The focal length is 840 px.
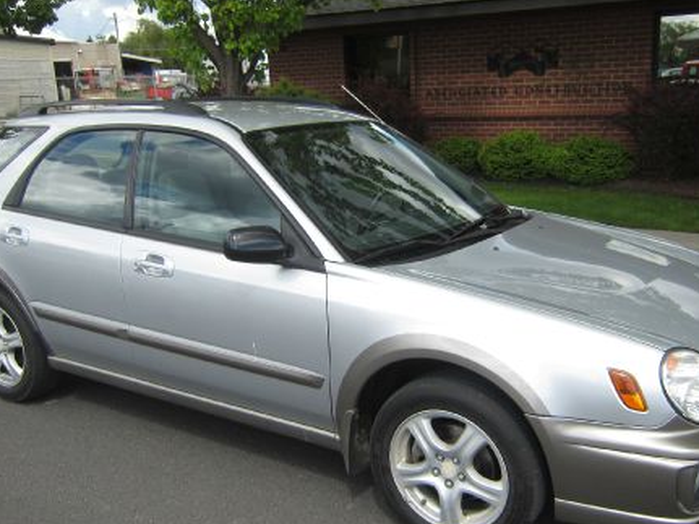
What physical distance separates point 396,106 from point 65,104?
8.69 metres

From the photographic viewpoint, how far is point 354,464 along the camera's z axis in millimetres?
3381

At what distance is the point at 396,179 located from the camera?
13.2 feet

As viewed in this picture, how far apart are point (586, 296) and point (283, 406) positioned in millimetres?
1334

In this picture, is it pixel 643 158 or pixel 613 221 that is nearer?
pixel 613 221

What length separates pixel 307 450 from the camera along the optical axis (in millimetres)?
4057

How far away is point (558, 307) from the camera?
9.69 ft

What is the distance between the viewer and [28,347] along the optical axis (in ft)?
15.0

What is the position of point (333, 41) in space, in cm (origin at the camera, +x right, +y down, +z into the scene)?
(-27, -380, 1469)

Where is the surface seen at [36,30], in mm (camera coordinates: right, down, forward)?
(-5178, -3830, 14312)

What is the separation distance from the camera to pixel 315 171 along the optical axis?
3783 millimetres

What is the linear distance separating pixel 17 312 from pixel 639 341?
129 inches

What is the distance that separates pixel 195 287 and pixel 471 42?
10.5 m

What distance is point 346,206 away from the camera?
3.65 m

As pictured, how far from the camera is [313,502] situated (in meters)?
3.56

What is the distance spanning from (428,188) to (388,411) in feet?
4.37

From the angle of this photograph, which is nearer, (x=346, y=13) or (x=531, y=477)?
(x=531, y=477)

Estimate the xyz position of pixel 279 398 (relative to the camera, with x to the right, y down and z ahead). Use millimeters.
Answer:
(-293, 574, 3510)

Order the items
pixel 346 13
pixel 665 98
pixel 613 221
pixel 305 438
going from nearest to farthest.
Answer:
pixel 305 438 → pixel 613 221 → pixel 665 98 → pixel 346 13

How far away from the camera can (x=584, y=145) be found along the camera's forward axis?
445 inches

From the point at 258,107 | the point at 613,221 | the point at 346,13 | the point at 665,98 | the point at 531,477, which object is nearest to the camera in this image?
the point at 531,477

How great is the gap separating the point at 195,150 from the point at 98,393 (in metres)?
1.81
